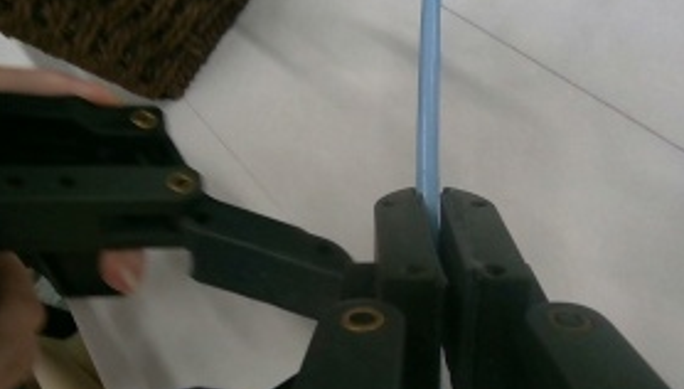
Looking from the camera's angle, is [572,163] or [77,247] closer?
[77,247]

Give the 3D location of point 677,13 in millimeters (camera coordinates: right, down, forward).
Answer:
(92, -50, 140)

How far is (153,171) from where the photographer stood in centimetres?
12.4

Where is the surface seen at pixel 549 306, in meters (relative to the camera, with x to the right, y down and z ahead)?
(0.029, 0.016, 0.072)

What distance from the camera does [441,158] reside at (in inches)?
6.64

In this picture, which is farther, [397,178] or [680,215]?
[397,178]

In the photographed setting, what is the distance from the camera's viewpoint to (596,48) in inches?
5.93

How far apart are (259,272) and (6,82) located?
89mm

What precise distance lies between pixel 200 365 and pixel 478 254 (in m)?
0.150

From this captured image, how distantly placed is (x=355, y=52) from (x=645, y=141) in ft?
0.344

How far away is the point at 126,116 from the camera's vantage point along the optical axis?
5.19 inches

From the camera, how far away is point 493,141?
16.0cm

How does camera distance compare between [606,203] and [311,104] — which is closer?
[606,203]

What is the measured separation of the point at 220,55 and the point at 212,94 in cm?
1.8

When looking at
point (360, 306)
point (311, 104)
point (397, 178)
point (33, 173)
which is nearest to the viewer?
point (360, 306)

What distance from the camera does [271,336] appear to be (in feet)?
0.610

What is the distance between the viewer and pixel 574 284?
138 millimetres

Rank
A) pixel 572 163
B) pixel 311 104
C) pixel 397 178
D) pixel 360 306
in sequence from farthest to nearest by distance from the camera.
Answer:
pixel 311 104 → pixel 397 178 → pixel 572 163 → pixel 360 306

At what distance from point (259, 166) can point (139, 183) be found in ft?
0.298

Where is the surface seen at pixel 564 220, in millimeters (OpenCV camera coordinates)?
(62, 7, 143)

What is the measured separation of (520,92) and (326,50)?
0.080m

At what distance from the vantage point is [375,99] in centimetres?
18.8

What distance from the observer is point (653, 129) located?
0.448ft
